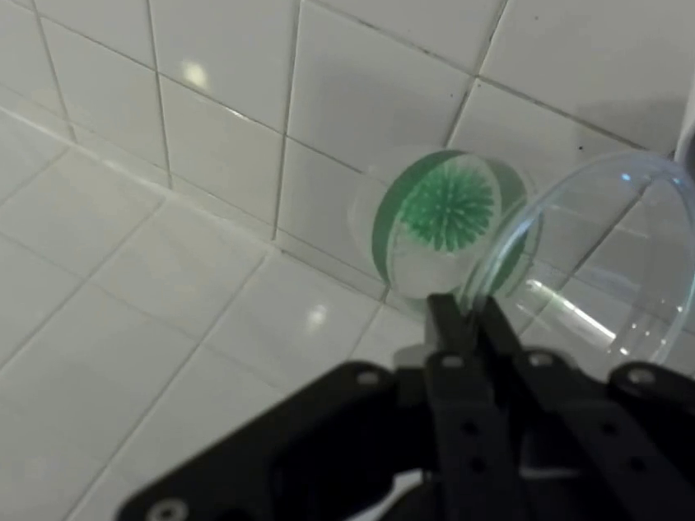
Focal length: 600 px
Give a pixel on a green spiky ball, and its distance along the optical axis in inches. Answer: (450, 205), 8 inches
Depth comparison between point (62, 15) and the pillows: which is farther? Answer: No pillows in this image
